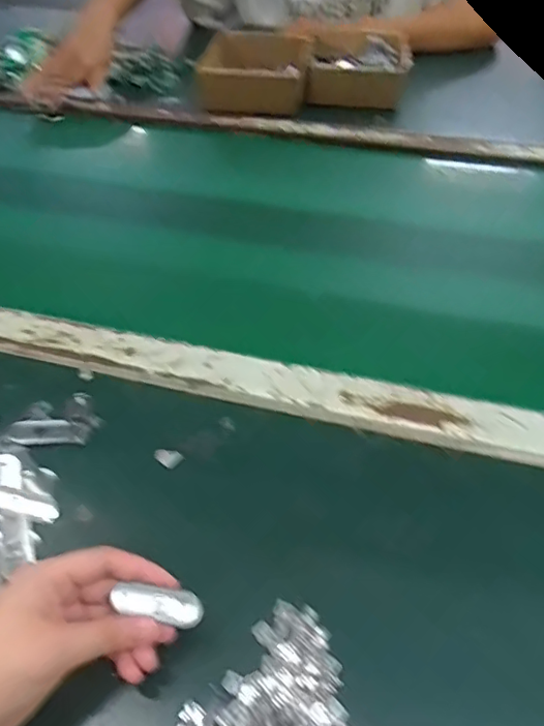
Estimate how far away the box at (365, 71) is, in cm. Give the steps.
Opposite edges: (308, 69), (410, 69)
Physical size ~ 15.1 cm
Apparent size = 410 - 308 = 102 px
Focal length ~ 570 px
Depth = focal length * physical size / apparent size = 570 * 15.1 / 102 = 84.4 cm
